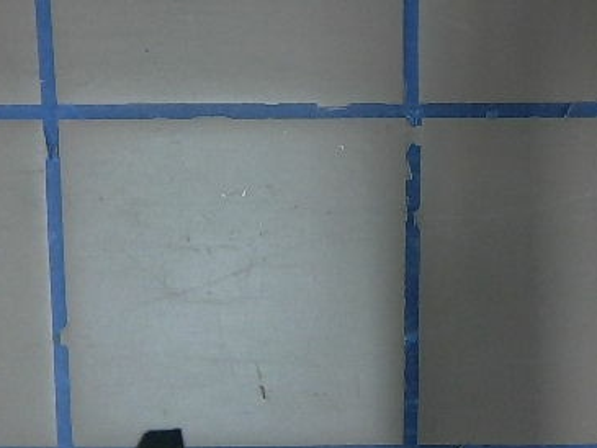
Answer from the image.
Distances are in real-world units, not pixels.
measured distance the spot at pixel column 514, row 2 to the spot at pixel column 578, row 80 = 6.7 centimetres
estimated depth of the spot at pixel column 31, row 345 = 54.1 centimetres
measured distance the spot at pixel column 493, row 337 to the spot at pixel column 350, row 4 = 24.6 centimetres
